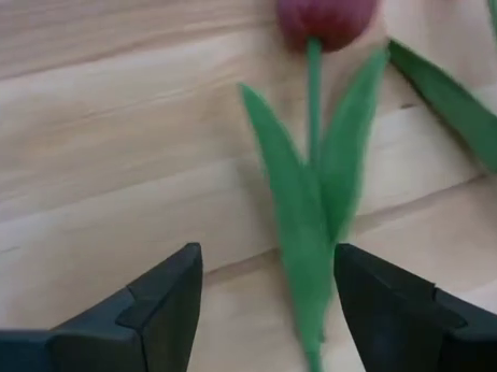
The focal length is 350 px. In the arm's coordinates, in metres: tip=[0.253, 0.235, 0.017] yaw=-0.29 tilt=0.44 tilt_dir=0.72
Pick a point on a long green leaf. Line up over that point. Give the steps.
Long green leaf: pixel (468, 117)
Where the gripper would land: (251, 248)
Gap right in the image ~ 0.090 m
Gap up in the image ~ 0.052 m
Image right, in the arm's axes = (cos(yaw), sin(yaw)) = (cos(-0.29), sin(-0.29)) = (0.958, -0.286)
Image up, in the arm's axes = (-sin(yaw), cos(yaw)) = (0.286, 0.958)
Move = gap right * image right + gap up * image up = 0.090 * (0.958, -0.286) + 0.052 * (0.286, 0.958) = (0.101, 0.024) m
New position = tip + move = (0.253, 0.235) + (0.101, 0.024) = (0.354, 0.259) m
Length of the move = sqrt(0.101**2 + 0.024**2) = 0.104 m
Lined up already (within 0.02 m)? 0.104 >= 0.02, so no
